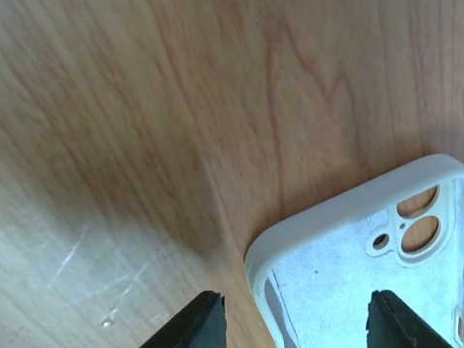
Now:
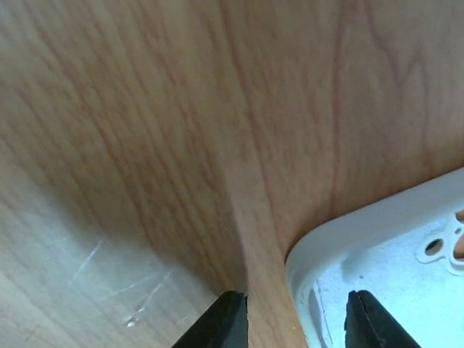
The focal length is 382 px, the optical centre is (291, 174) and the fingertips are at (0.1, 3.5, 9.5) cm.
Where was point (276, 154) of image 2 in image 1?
[225, 164]
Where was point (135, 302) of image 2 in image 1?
[109, 303]
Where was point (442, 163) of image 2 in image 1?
[378, 165]
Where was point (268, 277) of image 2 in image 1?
[230, 275]
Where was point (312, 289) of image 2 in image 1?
[270, 284]
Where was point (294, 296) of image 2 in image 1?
[252, 292]
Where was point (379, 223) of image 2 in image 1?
[323, 220]
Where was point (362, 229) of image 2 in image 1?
[308, 227]
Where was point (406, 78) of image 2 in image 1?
[333, 93]
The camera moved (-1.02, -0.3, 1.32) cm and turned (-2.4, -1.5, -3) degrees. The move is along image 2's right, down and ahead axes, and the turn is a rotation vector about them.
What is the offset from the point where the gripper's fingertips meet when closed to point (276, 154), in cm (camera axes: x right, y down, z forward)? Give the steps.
In image 1: (225, 164)
Lens distortion: small
Corrected for the turn = (225, 164) rotated by (2.4, 1.5, 3) degrees = (236, 145)
Shift in x = 236 - 276 = -40 px
Pixels from centre = 236 - 291 = -55 px
Depth = (focal length · move right - pixels from centre · move ahead) / shift = (382 · (-1.02) - (-55) · 1.32) / (-40) = (-389.64 - (-72.6)) / (-40) = -317.04 / (-40) = 7.9 cm
Right of the camera = (x - centre x) · depth / focal length = (276 - 291) · 7.9 / 382 = -0.3 cm
Down from the camera = (y - centre y) · depth / focal length = (154 - 174) · 7.9 / 382 = -0.4 cm
From the fingertips = (right, down, depth) - fingertips = (-0.3, -0.4, 7.9) - (0.1, 3.5, 9.5) = (-0.4, -3.9, -1.6) cm
Between the fingers? no
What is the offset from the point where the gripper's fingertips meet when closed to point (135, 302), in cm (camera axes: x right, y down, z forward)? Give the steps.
In image 1: (109, 303)
Lens distortion: small
Corrected for the turn = (109, 303) rotated by (2.4, 1.5, 3) degrees = (117, 275)
Shift in y = 275 - 302 = -27 px
Pixels from centre = 275 - 174 = 101 px
Depth = (focal length · move down - pixels from centre · move ahead) / shift = (382 · (-0.3) - 101 · 1.32) / (-27) = (-114.6 - 133.32) / (-27) = -247.92 / (-27) = 9.2 cm
Right of the camera = (x - centre x) · depth / focal length = (135 - 291) · 9.2 / 382 = -3.8 cm
Down from the camera = (y - centre y) · depth / focal length = (302 - 174) · 9.2 / 382 = 3.1 cm
From the fingertips = (right, down, depth) - fingertips = (-3.8, 3.1, 9.2) - (0.1, 3.5, 9.5) = (-3.9, -0.4, -0.3) cm
Between the fingers? maybe
